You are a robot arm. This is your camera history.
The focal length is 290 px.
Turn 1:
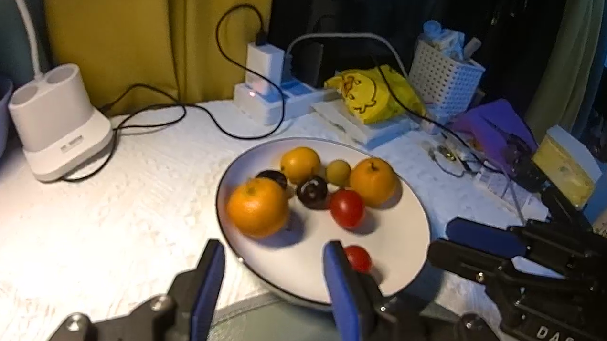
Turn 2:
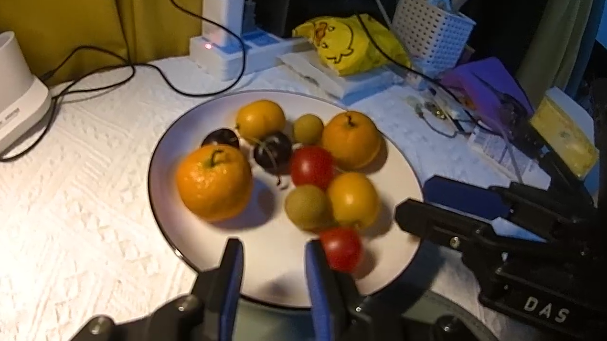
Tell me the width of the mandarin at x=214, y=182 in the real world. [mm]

I'd say 41 millimetres.

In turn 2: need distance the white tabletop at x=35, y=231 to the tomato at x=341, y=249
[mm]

Looks like 191 millimetres.

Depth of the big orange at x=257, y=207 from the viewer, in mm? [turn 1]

About 201 millimetres from the camera.

